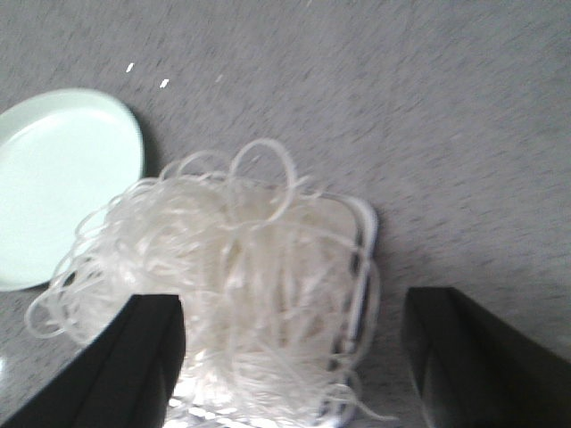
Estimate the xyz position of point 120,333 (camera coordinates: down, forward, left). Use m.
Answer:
(0.025, 0.086, 0.031)

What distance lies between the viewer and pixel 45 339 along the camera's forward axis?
0.324 meters

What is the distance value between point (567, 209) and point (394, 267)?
11.7 cm

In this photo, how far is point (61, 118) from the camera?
410 millimetres

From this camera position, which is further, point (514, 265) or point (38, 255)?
point (38, 255)

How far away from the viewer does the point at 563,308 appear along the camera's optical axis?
0.867 feet

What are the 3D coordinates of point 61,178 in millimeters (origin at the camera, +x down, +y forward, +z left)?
(-22, 382, 191)

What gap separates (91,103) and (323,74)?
0.209m

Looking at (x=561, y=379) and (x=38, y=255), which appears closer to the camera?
(x=561, y=379)

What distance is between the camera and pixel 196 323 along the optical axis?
7.67 inches

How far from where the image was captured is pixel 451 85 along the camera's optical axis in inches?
13.63

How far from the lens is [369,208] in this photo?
30.9 centimetres

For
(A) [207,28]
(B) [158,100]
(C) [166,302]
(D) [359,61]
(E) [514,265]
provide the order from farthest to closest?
(A) [207,28] → (B) [158,100] → (D) [359,61] → (E) [514,265] → (C) [166,302]

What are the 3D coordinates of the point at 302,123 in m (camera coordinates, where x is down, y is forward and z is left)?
(-0.065, 0.358, -0.016)

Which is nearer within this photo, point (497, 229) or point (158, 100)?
point (497, 229)

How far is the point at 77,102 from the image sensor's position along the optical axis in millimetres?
403

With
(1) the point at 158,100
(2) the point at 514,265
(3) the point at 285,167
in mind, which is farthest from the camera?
(1) the point at 158,100

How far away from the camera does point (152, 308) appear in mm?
94

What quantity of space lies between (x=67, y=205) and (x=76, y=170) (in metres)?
0.033

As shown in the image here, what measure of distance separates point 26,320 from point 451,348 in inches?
13.36

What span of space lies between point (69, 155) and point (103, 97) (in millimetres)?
60

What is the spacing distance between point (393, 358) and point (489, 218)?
113 mm

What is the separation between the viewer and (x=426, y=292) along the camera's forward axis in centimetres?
9.8
